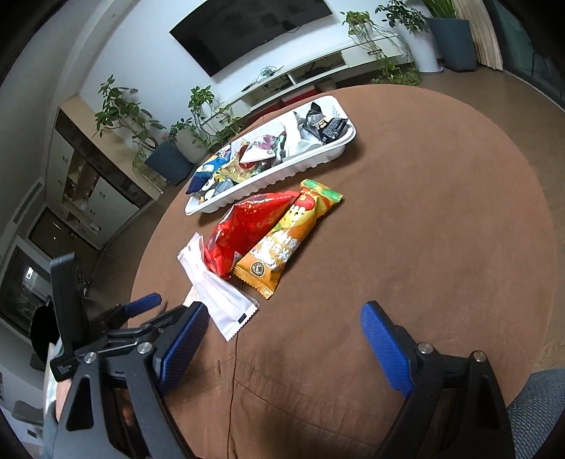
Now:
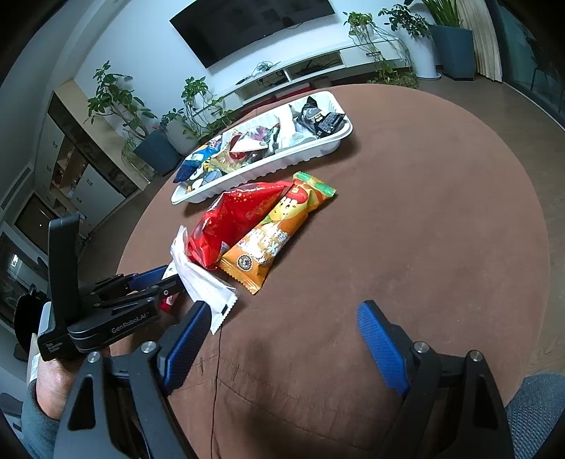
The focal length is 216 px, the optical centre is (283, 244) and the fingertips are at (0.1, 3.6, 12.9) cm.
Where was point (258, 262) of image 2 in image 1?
[270, 268]
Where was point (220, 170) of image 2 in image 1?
[230, 179]
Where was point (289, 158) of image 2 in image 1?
[297, 165]
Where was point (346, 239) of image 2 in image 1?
[353, 244]
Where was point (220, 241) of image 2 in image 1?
[233, 251]
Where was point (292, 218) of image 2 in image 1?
[301, 224]
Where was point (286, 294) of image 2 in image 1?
[297, 298]
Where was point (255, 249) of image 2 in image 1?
[267, 256]
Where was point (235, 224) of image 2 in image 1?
[246, 235]
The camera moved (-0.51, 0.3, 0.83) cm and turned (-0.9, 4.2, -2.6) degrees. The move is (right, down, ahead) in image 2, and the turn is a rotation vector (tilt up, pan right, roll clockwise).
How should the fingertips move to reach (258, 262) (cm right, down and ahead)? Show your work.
In image 1: (270, 268)
Lens distortion: small
Corrected for the turn = (270, 268) rotated by (0.9, -4.2, 2.6) degrees = (253, 264)
Parallax in x = 253 - 258 = -5 px, too small to triangulate
Estimated depth ≈ 17.4 cm
Right of the camera = (x - centre x) * depth / focal length = (258 - 283) * 17.4 / 216 = -2.0 cm
Down from the camera = (y - centre y) * depth / focal length = (262 - 244) * 17.4 / 216 = 1.4 cm
From the fingertips = (right, down, depth) - fingertips = (-2.0, 1.4, 17.4) - (0.1, 3.6, 12.9) = (-2.1, -2.2, 4.5) cm
Is that point where the fingertips would close? no
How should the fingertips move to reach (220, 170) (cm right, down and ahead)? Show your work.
In image 1: (230, 179)
Lens distortion: small
Corrected for the turn = (230, 179) rotated by (0.9, -4.2, 2.6) degrees = (216, 171)
Parallax in x = 216 - 220 = -4 px, too small to triangulate
Estimated depth ≈ 29.8 cm
Right of the camera ≈ -9.3 cm
Down from the camera ≈ -11.1 cm
From the fingertips = (right, down, depth) - fingertips = (-9.3, -11.1, 29.8) - (0.1, 3.6, 12.9) = (-9.4, -14.7, 16.9) cm
Is that point where the fingertips would close? no
